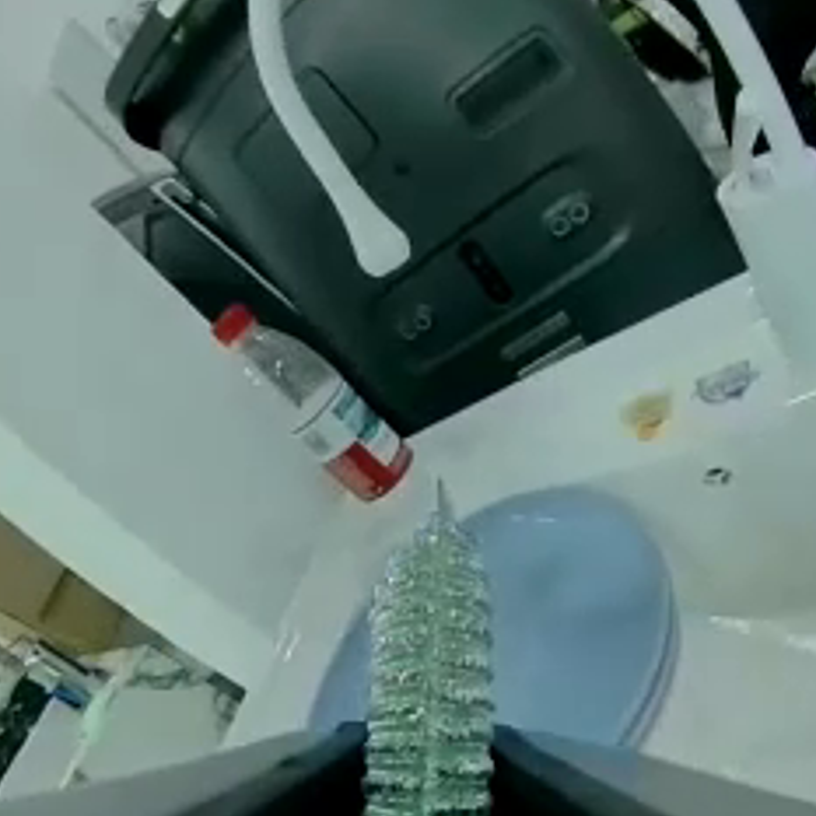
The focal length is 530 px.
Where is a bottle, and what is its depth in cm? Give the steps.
Position in the image: (337, 432)
Edge pixels: (228, 312), (392, 484)
Size in pixels = √((392 − 228)² + (484 − 312)²) = 238 px
Real size ≈ 19.0 cm
Depth = focal length × real size / size in pixels = 530 × 19.0 / 238 = 42.3 cm
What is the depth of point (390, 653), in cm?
8.5
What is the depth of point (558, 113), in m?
0.50
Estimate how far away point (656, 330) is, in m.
0.36
